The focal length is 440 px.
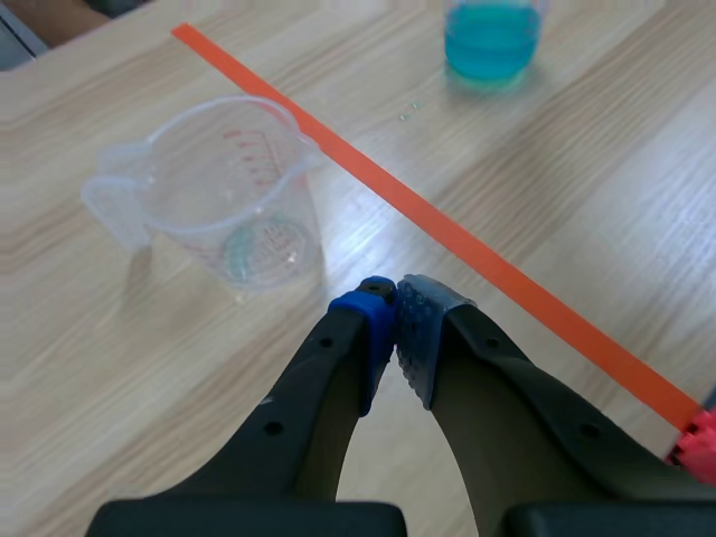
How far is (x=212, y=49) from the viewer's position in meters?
0.42

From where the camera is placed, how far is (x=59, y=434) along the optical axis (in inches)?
9.81

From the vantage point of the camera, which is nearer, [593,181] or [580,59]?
[593,181]

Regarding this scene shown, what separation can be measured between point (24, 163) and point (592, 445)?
0.45 m

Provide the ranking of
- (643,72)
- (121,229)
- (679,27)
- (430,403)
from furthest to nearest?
(679,27) → (643,72) → (121,229) → (430,403)

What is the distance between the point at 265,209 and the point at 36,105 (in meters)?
0.33

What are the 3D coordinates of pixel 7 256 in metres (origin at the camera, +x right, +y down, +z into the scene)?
(-0.256, -0.015, 0.313)

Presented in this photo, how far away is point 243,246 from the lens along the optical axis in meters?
0.23

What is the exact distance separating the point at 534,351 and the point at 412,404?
7.8 cm

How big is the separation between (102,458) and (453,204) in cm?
26.9

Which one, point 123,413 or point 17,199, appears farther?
point 17,199

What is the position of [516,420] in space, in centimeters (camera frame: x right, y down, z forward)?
(2.6, 2.4, 7.2)

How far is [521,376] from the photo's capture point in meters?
0.07

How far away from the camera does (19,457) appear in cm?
24.4

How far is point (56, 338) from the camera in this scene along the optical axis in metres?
0.28

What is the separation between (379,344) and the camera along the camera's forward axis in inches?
4.30

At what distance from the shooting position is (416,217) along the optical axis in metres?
0.31
